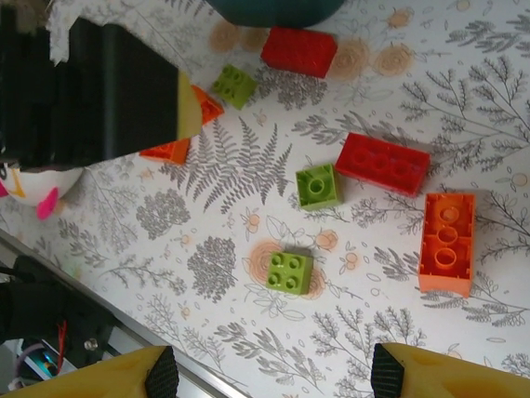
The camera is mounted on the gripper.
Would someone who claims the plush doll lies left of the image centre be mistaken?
no
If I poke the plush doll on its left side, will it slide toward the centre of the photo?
yes
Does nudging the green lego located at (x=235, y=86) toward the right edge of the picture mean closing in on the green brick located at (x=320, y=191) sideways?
yes
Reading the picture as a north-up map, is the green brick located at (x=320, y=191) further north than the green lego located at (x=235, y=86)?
no
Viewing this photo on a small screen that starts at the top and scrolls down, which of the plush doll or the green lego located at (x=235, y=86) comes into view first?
the green lego
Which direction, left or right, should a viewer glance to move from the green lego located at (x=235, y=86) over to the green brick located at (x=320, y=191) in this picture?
right
